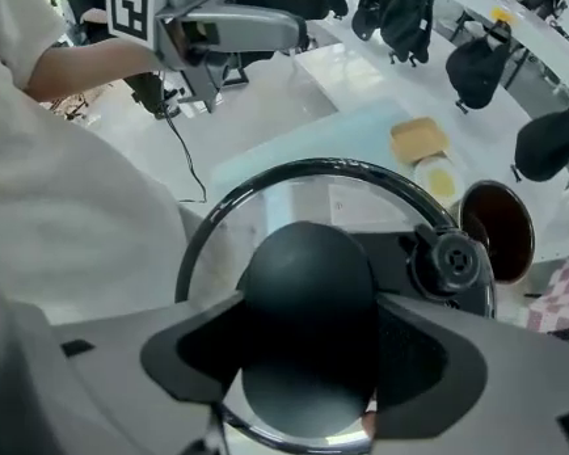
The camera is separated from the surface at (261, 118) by 1.34 meters.
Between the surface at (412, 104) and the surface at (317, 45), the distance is 1.66 meters.
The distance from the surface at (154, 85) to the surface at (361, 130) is 1.77 meters.
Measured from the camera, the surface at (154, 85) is 1.27 meters away.
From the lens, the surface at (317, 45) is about 1.43 meters away.
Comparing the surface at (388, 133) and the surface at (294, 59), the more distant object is the surface at (294, 59).
